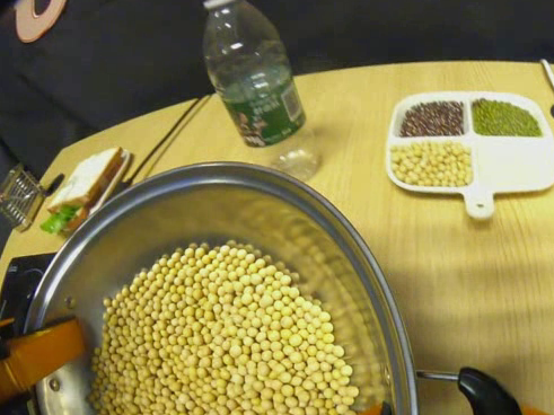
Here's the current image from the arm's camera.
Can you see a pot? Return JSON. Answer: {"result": true}
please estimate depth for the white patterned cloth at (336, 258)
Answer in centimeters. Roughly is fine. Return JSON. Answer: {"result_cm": null}
